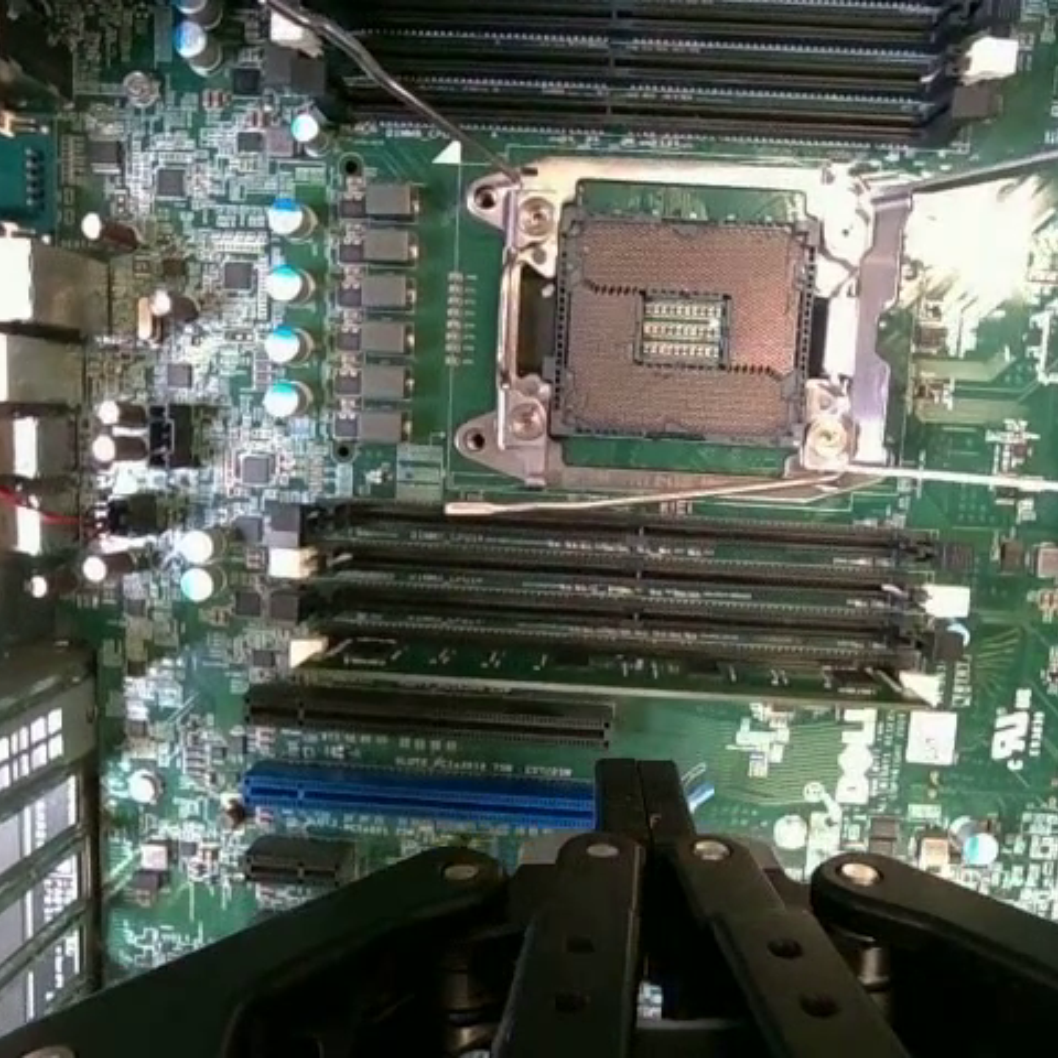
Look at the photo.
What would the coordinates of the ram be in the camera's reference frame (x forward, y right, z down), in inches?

(8.3, 0.4, 1.0)

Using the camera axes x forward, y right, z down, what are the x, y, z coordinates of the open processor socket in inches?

(8.0, 0.9, -1.9)

